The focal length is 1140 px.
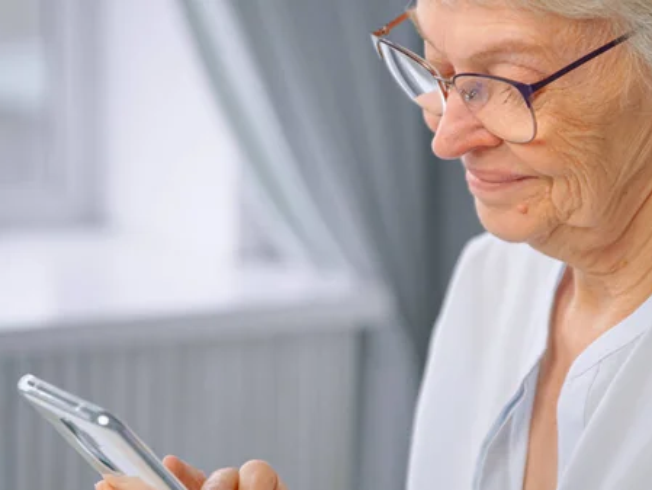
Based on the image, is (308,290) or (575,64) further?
(308,290)

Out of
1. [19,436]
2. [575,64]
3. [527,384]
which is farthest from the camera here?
[19,436]

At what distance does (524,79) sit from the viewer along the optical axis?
1053 mm

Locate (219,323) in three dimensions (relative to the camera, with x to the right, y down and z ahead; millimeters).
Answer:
(-233, 172, 2513)

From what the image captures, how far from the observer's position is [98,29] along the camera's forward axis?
309cm

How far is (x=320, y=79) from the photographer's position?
2535mm

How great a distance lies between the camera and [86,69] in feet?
10.1

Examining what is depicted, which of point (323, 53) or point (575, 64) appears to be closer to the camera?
point (575, 64)

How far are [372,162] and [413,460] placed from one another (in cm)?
127

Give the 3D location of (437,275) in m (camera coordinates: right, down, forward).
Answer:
(0.27, 0.07, 2.76)

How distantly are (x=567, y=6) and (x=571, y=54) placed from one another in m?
0.05

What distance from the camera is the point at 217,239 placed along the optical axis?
291 centimetres

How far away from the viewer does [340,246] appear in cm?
265

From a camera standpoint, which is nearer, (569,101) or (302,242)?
(569,101)

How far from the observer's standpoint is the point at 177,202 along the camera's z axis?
9.65 feet

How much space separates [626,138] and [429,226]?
5.41 feet

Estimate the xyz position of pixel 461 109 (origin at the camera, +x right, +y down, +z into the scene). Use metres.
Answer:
(0.13, -0.13, 1.10)

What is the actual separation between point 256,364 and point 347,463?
0.36m

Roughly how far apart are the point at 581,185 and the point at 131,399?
162 centimetres

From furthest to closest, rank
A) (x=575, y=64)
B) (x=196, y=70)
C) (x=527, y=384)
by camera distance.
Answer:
1. (x=196, y=70)
2. (x=527, y=384)
3. (x=575, y=64)

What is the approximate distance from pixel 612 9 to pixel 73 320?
5.25 ft

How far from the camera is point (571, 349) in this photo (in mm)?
1242

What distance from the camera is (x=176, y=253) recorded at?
2955 mm
